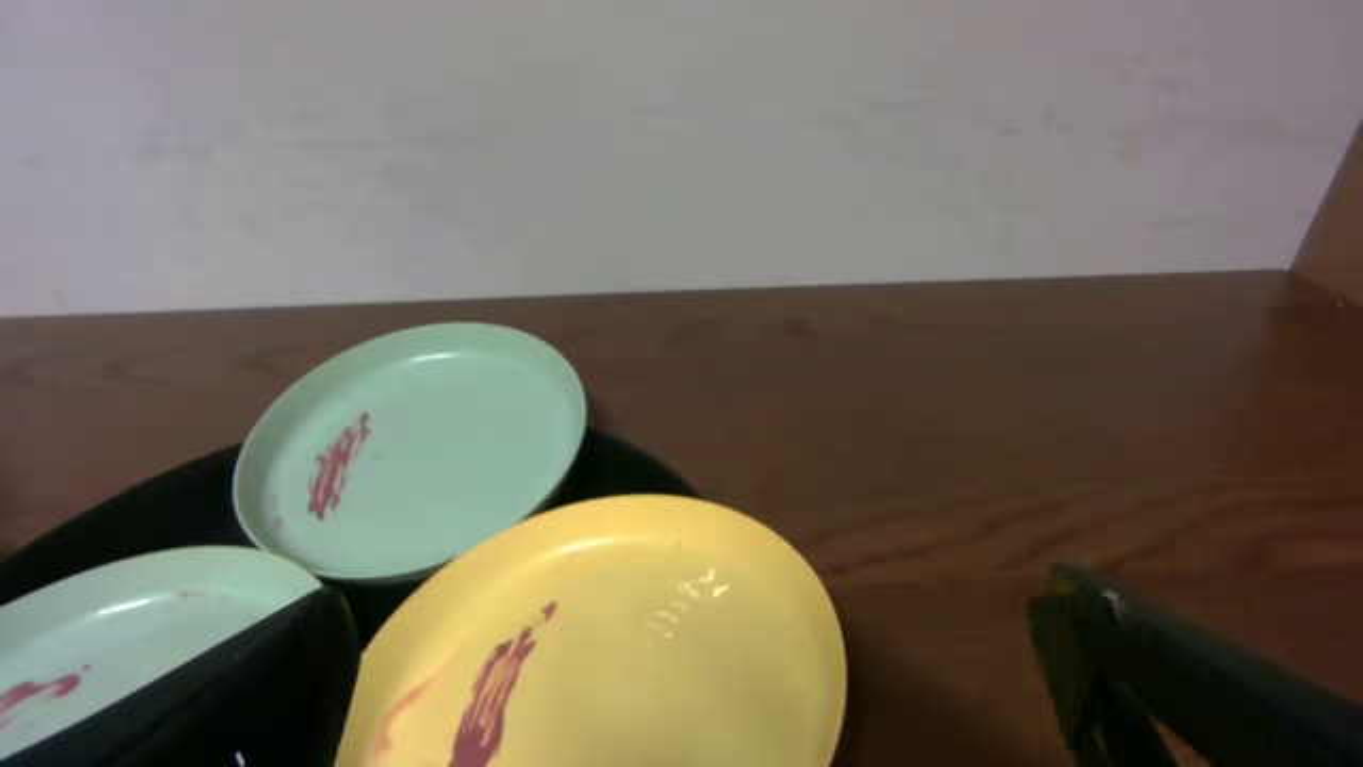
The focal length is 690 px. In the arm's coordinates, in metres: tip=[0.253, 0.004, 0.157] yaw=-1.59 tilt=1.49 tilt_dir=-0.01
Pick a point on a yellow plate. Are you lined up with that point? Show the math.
Yellow plate: at (622, 640)
Spot straight below the gripper: below the picture
Error right in the picture ≈ -0.026 m
Error up in the picture ≈ 0.123 m
Picture right, in the arm's axes = (cos(yaw), sin(yaw)) = (cos(-1.59), sin(-1.59)) = (-0.019, -1.000)
Picture up, in the arm's axes = (-sin(yaw), cos(yaw)) = (1.000, -0.019)
Move = error right × picture right + error up × picture up = -0.026 × (-0.019, -1.000) + 0.123 × (1.000, -0.019) = (0.123, 0.024) m
New position = tip + move = (0.253, 0.004) + (0.123, 0.024) = (0.376, 0.028) m
Distance to move = √(0.123² + 0.024²) = 0.125 m
Lined up (within 0.02 m)? 0.125 ≥ 0.02, so no
